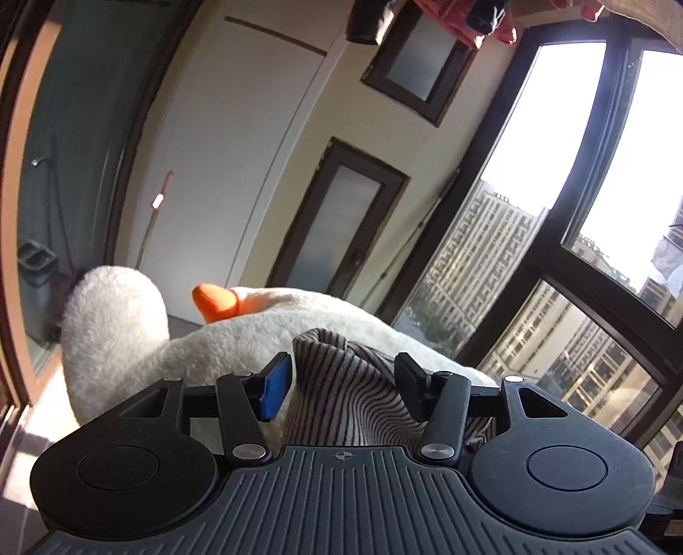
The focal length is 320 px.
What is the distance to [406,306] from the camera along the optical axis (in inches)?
70.57

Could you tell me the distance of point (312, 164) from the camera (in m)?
1.412

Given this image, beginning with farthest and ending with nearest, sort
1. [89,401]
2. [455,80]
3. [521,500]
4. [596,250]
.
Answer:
[455,80]
[596,250]
[89,401]
[521,500]

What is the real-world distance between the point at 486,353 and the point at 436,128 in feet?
3.555

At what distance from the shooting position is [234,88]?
3.739 feet

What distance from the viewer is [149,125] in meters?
1.117

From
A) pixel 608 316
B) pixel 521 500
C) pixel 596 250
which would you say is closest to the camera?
pixel 521 500

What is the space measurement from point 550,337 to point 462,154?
1048 mm

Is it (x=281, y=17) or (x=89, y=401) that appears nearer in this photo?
(x=89, y=401)

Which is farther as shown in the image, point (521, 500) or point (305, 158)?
point (305, 158)

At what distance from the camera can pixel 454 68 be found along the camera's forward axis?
50.10 inches

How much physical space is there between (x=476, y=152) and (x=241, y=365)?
5.409 ft

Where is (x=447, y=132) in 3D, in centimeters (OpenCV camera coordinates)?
(52.8, -75.5, 142.8)

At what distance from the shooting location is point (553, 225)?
0.912 metres

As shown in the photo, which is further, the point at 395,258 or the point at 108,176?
the point at 395,258

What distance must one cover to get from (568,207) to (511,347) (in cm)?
54.7

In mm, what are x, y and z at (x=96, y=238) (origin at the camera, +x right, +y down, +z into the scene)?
(-1142, -206, 1151)

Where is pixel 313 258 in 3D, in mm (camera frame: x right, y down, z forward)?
(-154, -128, 1678)

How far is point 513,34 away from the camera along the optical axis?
0.955m

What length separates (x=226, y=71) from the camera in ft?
3.583

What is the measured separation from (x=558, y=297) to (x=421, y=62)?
122.7cm

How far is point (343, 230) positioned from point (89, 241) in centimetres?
128.8

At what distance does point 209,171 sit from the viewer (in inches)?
51.08
